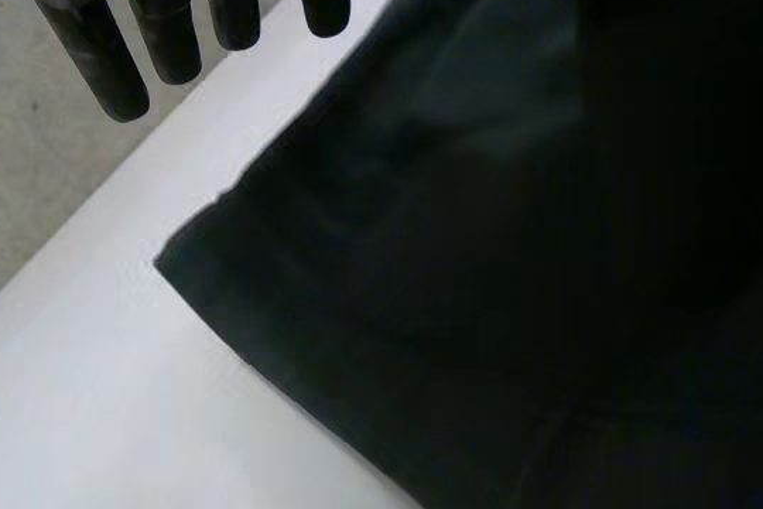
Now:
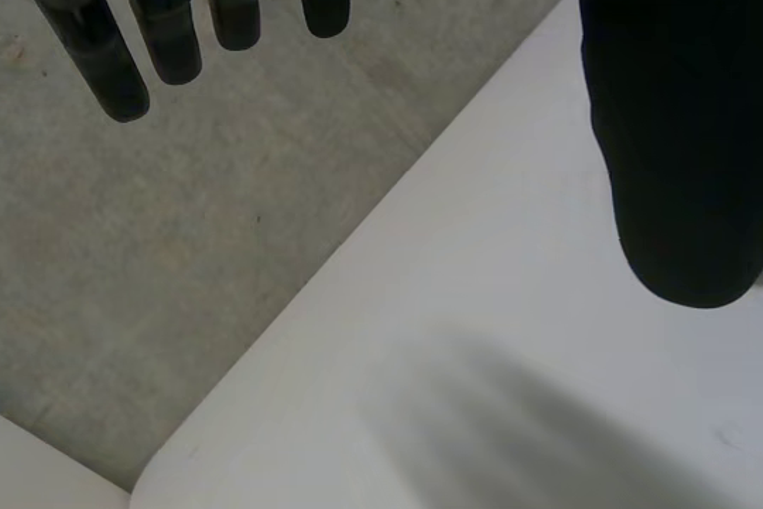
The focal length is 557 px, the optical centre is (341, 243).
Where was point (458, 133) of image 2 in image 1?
[274, 23]
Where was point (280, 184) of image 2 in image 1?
[61, 66]
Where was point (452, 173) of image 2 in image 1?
[259, 63]
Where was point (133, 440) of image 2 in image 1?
out of view
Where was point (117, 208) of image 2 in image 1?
out of view
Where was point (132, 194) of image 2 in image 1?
out of view
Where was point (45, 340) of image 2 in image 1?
out of view
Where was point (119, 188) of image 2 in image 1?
out of view
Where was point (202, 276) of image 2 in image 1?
out of view
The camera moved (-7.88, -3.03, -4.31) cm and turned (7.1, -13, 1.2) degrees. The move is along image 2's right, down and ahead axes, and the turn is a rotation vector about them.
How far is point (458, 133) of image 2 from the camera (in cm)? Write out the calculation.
Same point in image 1: (274, 23)
Lens distortion: small
Corrected for the turn = (274, 23) rotated by (-7.1, 13, -1.2) degrees = (398, 100)
Parallax in x = 398 − 458 = -60 px
Pixels from centre = 398 − 341 = 57 px
Depth = (focal length × move right − pixels from centre × move ahead) / parallax = (557 × (-7.88) − 57 × (-4.31)) / (-60) = (-4389.16 − (-245.67)) / (-60) = -4143.49 / (-60) = 69.1 cm
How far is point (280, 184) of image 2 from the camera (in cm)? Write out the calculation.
Same point in image 1: (61, 66)
Lens distortion: small
Corrected for the turn = (61, 66) rotated by (-7.1, 13, -1.2) degrees = (208, 155)
Parallax in x = 208 − 280 = -72 px
Pixels from centre = 208 − 341 = -133 px
Depth = (focal length × move right − pixels from centre × move ahead) / parallax = (557 × (-7.88) − (-133) × (-4.31)) / (-72) = (-4389.16 − 573.23) / (-72) = -4962.39 / (-72) = 68.9 cm
